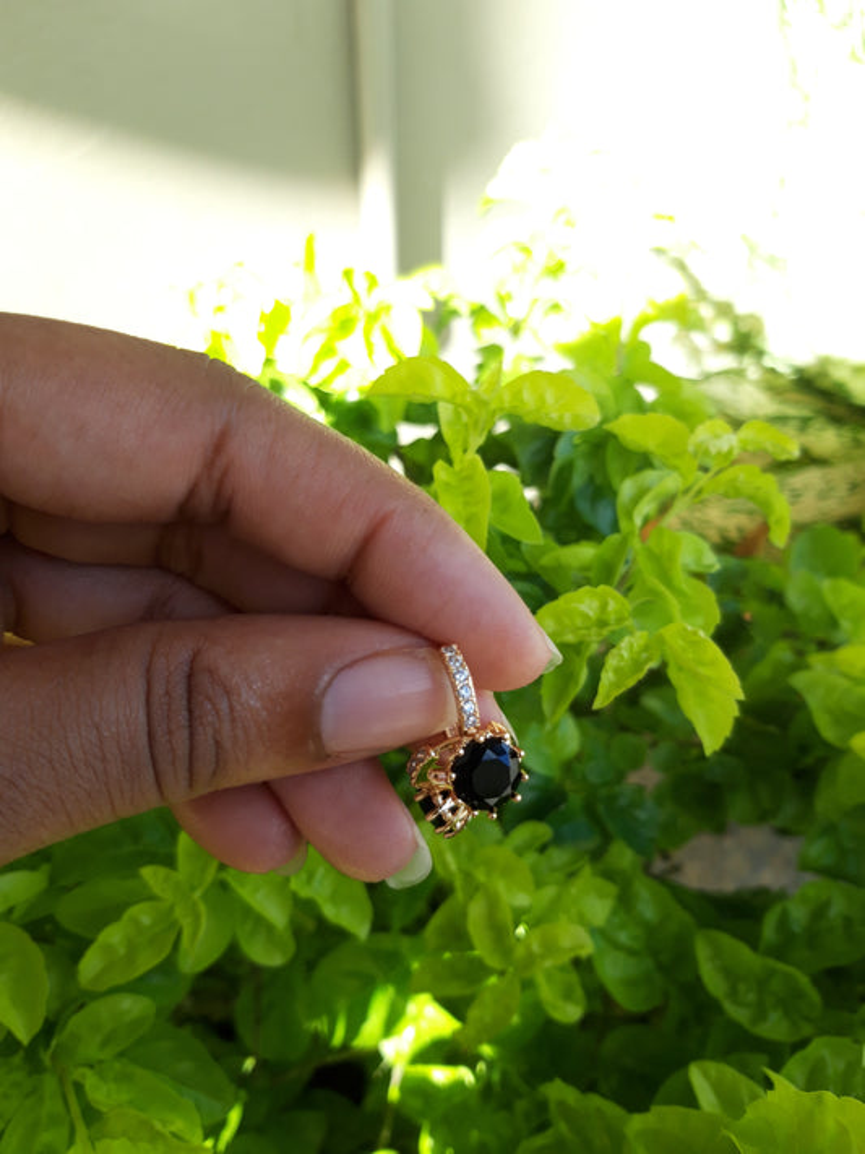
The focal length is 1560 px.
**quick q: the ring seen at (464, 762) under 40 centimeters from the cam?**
yes

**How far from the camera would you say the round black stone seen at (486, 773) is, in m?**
0.184 meters

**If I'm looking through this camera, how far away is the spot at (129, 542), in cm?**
22.3 centimeters

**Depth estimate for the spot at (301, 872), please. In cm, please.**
21.0 centimeters

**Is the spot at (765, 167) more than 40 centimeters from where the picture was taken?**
no

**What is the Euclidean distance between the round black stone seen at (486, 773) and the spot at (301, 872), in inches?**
1.6 inches

